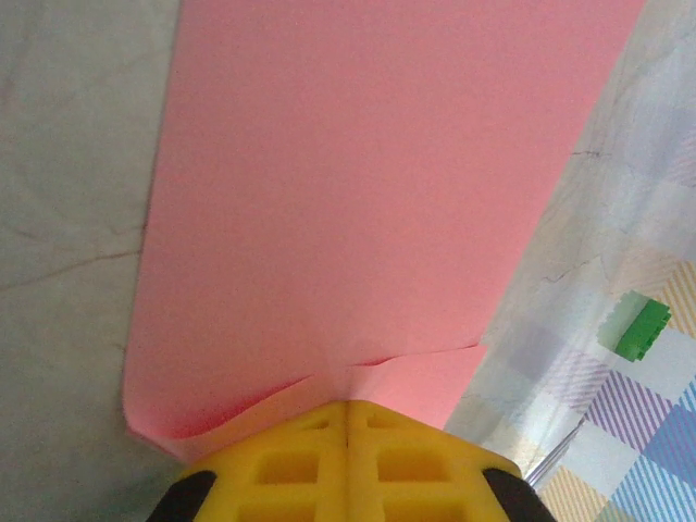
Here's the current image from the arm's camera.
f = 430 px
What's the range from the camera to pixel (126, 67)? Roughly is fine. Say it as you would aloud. Four centimetres.
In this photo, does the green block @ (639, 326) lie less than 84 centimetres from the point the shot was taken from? Yes.
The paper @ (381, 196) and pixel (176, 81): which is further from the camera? The paper @ (381, 196).
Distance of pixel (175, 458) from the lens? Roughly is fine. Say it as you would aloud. Six centimetres.
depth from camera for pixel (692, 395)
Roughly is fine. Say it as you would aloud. Fifty-four centimetres.
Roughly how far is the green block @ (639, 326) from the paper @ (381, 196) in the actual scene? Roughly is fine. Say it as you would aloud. Forty-nine centimetres.
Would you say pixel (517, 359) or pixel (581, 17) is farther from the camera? Pixel (517, 359).
